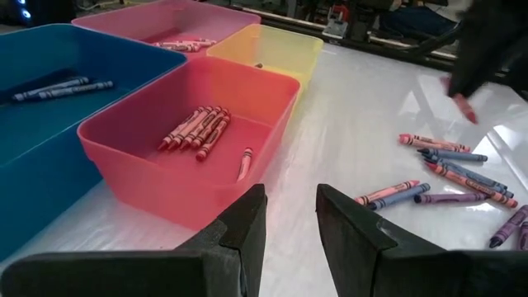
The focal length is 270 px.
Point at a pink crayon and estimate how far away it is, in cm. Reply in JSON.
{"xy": [367, 198], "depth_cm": 25.3}
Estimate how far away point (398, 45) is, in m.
0.696
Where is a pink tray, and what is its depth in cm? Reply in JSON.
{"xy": [184, 189], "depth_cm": 17.2}
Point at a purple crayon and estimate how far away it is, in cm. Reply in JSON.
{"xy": [501, 235], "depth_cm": 24.1}
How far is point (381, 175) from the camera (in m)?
0.295
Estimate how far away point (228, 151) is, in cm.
28.8
